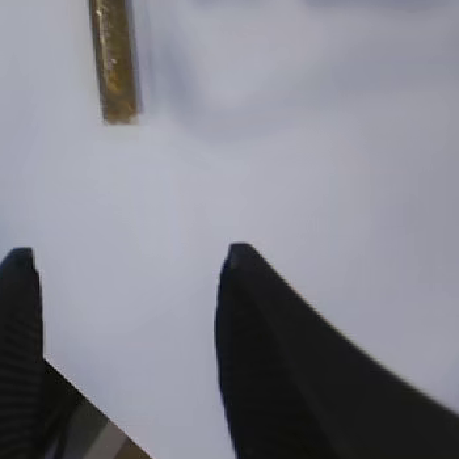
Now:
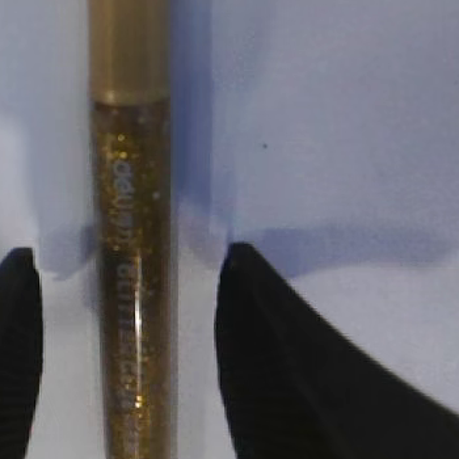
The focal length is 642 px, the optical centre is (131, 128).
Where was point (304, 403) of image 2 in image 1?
on the gripper
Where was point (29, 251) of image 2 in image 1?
on the gripper
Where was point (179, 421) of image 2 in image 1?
[143, 77]
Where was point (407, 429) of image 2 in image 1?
on the gripper
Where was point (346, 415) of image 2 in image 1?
on the gripper
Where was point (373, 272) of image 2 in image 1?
out of view
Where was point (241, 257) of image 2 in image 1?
on the gripper
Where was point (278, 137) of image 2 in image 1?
out of view
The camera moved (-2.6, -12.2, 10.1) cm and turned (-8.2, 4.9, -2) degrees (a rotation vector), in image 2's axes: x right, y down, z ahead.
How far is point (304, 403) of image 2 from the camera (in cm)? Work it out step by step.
In image 1: it moves with the camera, so can't triangulate
Depth by eye ≈ 7.0 cm
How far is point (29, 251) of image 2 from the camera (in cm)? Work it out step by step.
In image 1: it moves with the camera, so can't triangulate
Depth by eye ≈ 11.2 cm
